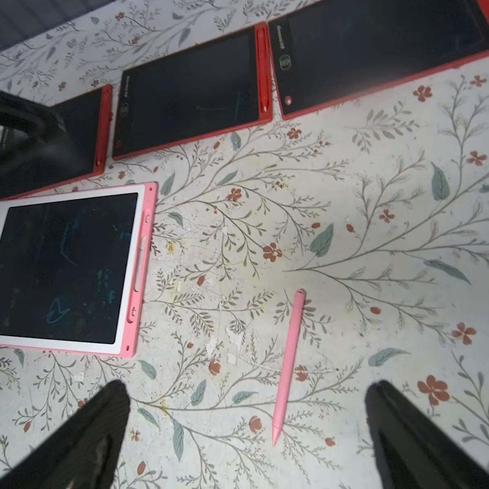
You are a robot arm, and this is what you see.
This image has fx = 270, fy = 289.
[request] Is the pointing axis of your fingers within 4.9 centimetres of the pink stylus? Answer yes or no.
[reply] No
